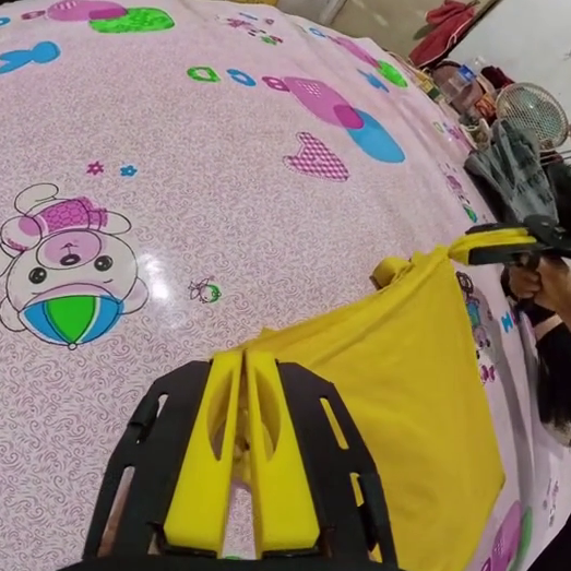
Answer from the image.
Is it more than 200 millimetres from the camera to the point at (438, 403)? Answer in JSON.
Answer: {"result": true}
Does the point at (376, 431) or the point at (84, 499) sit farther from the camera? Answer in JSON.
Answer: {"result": "point at (376, 431)"}
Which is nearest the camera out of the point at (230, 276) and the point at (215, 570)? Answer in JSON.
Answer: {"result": "point at (215, 570)"}
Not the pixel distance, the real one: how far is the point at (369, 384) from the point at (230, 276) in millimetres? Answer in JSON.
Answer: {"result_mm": 150}
